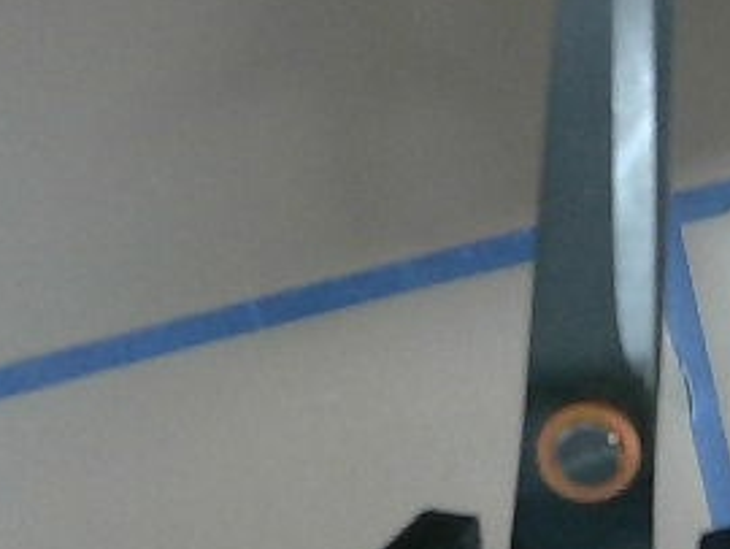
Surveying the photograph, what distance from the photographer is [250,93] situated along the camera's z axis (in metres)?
0.348

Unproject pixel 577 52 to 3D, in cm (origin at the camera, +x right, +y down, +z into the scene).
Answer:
(2.3, -2.5, 13.7)

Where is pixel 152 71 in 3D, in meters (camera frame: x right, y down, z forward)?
(-0.058, -0.056, 0.348)

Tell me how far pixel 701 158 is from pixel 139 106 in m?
0.157

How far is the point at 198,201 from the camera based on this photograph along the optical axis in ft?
1.163

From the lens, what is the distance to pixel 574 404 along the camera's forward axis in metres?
0.138

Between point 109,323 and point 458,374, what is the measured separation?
10.0cm

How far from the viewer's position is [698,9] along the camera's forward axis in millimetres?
335

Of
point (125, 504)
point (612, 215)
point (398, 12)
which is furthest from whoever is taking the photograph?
point (125, 504)

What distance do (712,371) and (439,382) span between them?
80 mm

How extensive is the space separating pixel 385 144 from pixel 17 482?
14.4cm

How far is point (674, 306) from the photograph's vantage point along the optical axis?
35.8cm

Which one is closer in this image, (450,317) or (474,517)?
(474,517)

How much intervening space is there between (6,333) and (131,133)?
0.222ft

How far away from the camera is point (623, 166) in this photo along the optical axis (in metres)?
0.135

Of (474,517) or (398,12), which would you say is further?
(398,12)

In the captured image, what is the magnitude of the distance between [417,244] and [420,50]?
5.5cm

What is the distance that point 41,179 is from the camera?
0.355 m

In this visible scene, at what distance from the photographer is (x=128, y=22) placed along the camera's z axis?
0.346 metres

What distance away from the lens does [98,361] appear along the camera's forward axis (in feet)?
1.201

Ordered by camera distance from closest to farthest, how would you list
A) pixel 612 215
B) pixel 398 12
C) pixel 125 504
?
1. pixel 612 215
2. pixel 398 12
3. pixel 125 504

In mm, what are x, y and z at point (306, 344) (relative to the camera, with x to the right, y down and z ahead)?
(-16, 20, 363)

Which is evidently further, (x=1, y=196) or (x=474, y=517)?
(x=1, y=196)
